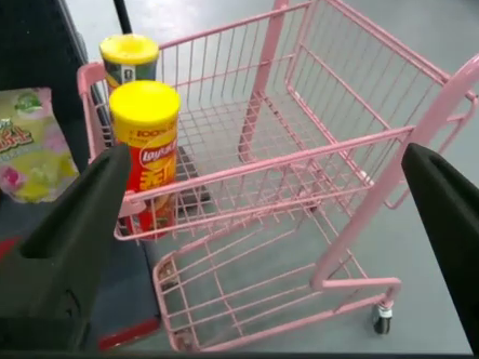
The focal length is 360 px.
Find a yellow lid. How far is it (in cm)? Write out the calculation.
Pixel: (129, 49)
Edge pixels: (101, 49), (158, 49)
Size in the image = 158 - 101 = 57 px
True size: about 6.7 cm
Distance from the camera = focal length * true size / size in the image = 360 * 6.7 / 57 = 42.3 cm
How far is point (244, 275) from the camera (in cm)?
105.9
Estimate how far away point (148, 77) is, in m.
0.44
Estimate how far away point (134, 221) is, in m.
0.43
